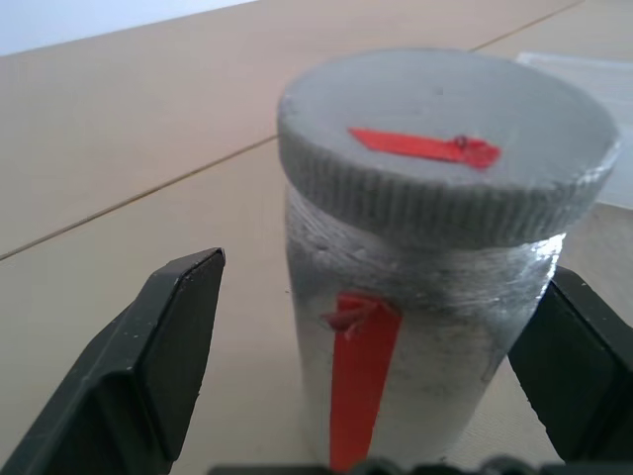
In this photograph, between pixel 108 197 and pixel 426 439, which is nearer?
pixel 426 439

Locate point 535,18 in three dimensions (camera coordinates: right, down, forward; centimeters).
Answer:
(26.4, -26.7, 46.3)

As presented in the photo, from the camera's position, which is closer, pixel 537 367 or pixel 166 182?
pixel 537 367

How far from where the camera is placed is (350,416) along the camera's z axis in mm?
82

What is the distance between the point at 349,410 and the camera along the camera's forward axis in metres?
0.08

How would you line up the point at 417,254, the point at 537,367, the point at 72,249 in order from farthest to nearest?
1. the point at 72,249
2. the point at 537,367
3. the point at 417,254

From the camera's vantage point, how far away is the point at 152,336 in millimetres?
63

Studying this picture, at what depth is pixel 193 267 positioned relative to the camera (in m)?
0.08

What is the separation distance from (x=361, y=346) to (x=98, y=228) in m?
0.18

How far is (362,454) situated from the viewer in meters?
0.09

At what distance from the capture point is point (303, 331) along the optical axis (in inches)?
3.03

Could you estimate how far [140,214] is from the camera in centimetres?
21.1

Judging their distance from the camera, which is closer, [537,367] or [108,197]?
[537,367]

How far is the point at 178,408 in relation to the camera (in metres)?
0.07

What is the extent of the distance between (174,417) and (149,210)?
6.54 inches

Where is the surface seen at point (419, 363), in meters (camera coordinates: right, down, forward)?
(0.018, 0.022, 0.067)

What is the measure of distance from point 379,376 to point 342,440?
0.03m

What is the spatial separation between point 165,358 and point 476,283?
0.05m

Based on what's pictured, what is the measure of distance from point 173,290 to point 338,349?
32mm

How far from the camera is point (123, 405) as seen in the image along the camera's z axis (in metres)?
0.06

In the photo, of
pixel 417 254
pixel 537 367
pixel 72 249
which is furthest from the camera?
pixel 72 249

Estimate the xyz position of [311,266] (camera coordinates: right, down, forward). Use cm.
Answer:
(-0.1, 0.5, 6.5)
